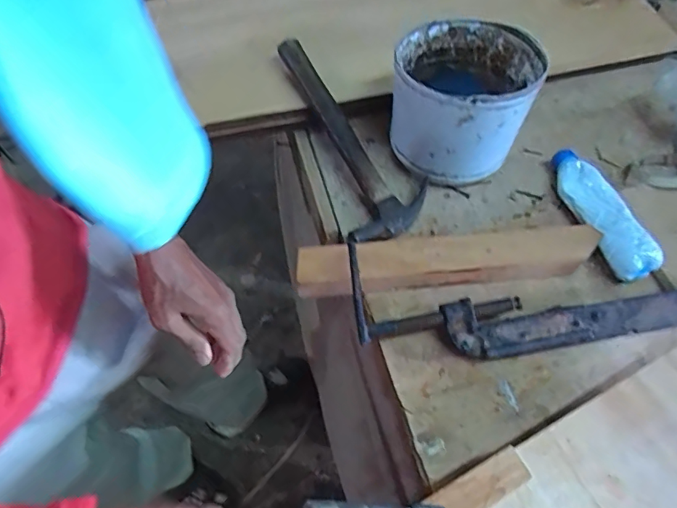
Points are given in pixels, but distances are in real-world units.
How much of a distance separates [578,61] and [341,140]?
1.617 feet

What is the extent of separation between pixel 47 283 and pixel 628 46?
90.8 centimetres

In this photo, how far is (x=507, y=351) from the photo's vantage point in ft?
1.698

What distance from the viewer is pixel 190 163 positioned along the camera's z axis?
0.727 feet

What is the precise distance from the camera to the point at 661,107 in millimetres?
693

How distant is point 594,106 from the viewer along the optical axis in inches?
29.04

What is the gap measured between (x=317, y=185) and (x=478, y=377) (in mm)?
318

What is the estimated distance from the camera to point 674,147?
0.674 metres

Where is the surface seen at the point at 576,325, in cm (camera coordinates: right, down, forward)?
(25.4, 7.6, 52.1)

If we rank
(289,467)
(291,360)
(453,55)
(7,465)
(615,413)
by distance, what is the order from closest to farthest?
(615,413)
(7,465)
(453,55)
(289,467)
(291,360)

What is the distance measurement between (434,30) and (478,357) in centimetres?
40.1

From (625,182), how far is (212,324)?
0.563 meters

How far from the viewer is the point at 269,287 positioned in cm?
146.0

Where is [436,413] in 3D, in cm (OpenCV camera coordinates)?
(10.2, 16.6, 50.5)

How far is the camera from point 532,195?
2.140ft

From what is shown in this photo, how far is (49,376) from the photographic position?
20.50 inches

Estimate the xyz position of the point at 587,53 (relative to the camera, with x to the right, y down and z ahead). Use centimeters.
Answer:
(42.6, -34.2, 83.3)

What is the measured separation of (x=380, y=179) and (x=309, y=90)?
0.553 feet

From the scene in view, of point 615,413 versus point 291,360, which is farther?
point 291,360

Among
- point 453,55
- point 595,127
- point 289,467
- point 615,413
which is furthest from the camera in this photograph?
point 289,467

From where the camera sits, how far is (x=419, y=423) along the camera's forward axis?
0.502 meters

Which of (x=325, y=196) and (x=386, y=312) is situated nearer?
(x=386, y=312)

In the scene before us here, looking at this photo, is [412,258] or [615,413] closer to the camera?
[615,413]
